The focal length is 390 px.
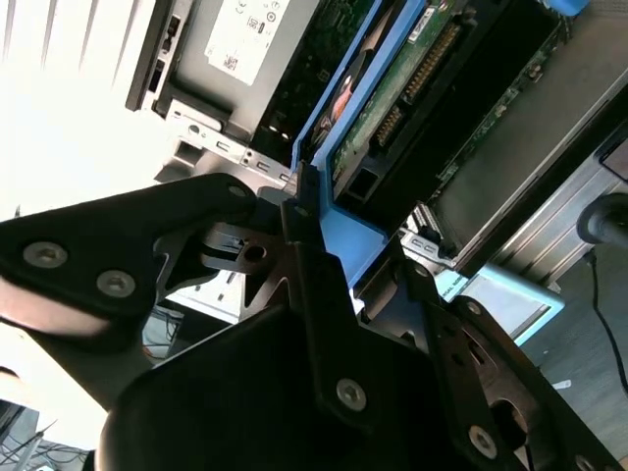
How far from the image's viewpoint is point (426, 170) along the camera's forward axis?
0.123 m

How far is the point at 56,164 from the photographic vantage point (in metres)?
0.518

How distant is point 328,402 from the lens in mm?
63

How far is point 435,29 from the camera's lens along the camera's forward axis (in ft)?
0.369

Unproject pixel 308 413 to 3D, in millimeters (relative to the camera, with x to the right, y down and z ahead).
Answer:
(-1, 30, 65)

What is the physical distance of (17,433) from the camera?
2118mm

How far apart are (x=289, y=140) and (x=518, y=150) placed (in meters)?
0.246

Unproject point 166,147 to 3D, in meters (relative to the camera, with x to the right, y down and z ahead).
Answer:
(-0.191, -0.111, 0.504)

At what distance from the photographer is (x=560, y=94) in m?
0.383

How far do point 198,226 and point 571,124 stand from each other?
37.5 cm

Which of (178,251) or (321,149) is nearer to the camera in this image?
(178,251)

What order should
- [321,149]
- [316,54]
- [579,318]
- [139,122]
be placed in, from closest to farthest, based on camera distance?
[321,149], [316,54], [139,122], [579,318]

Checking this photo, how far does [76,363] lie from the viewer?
0.212 feet

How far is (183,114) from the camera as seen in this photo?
1.029ft

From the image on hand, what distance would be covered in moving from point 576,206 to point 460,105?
1.788 feet

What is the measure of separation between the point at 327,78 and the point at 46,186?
415 mm

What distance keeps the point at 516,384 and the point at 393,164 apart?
0.071 m

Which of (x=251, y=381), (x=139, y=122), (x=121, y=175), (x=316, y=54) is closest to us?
(x=251, y=381)

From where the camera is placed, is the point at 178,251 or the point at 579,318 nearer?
the point at 178,251

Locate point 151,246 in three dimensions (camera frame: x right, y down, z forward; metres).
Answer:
(-0.033, 0.003, 0.080)

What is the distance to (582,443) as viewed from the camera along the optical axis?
0.088m

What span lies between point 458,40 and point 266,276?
0.277 feet

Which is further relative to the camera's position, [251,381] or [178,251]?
[178,251]
